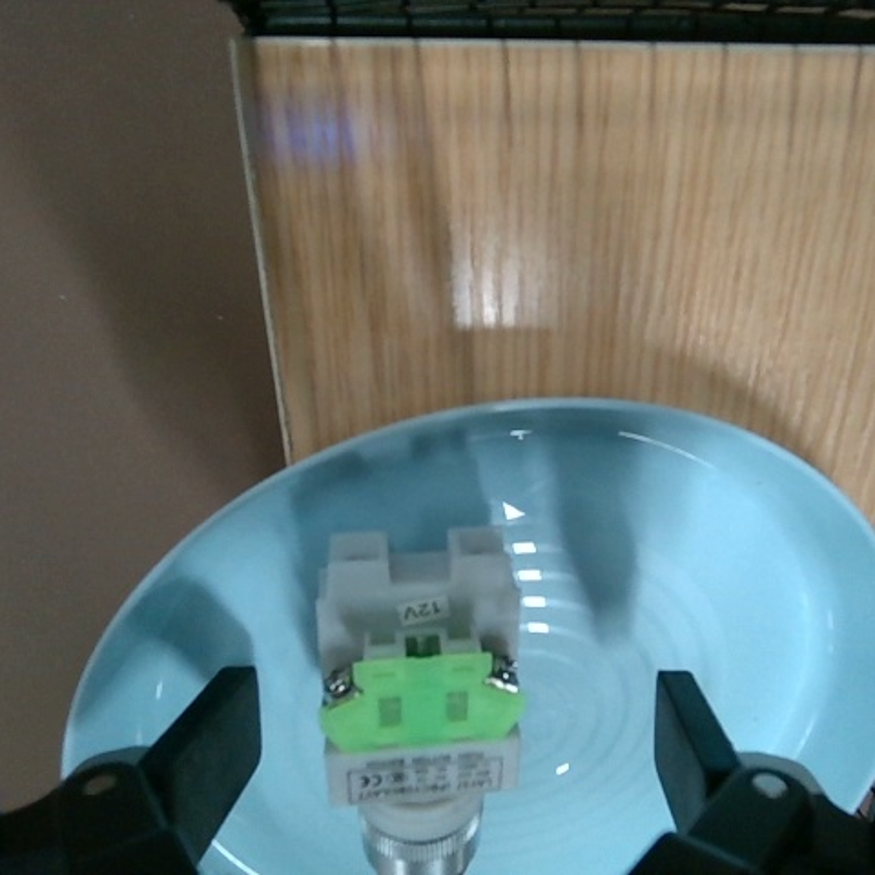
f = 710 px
Depth estimate for the red button at pixel x=416, y=702, please. Measure in mm. Leave out the unit.
Answer:
126
Vertically, in the tool's frame, how far is it from the tool tip's line to the pale blue plate at pixel x=741, y=593, in mm? Leave out the unit. Use signs: + is down.
Answer:
-28
Looking at the image, does the pale blue plate at pixel x=741, y=593 sit to the right of the end effector? Reply YES or NO.
Answer:
YES.
In the wrist-mounted camera's picture, how far above or below the tool's aim does the red button at pixel x=416, y=702 appear, in mm? Leave out the unit. Positive means down.
Answer:
-20
Where does the red button at pixel x=416, y=702 sit laterally compared with the fingertips, in mm? Leave out the unit. Count right as positive.
Answer:
-5
